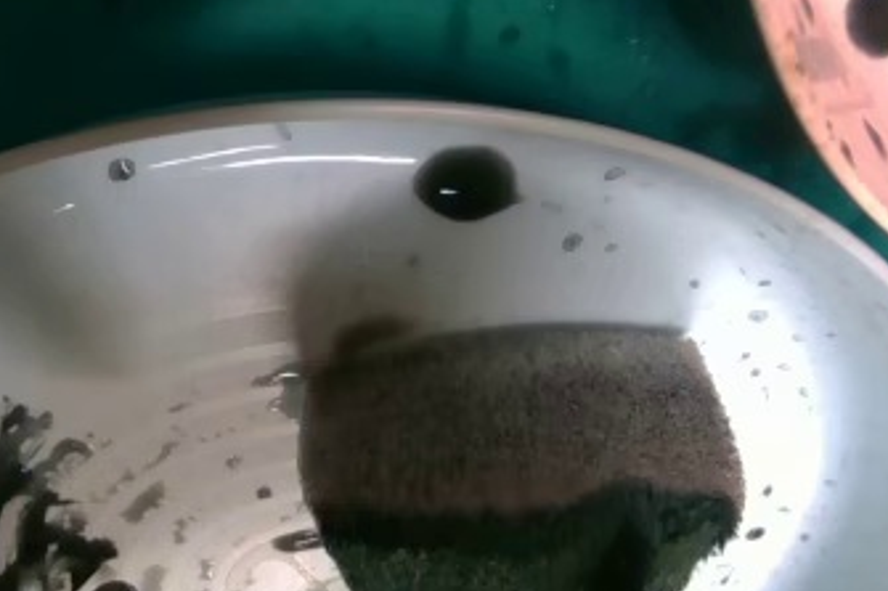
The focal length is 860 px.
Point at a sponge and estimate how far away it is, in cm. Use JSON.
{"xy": [518, 467], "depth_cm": 9.0}
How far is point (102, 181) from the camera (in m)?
0.086
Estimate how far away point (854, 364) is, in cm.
11.5
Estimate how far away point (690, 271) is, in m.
0.104
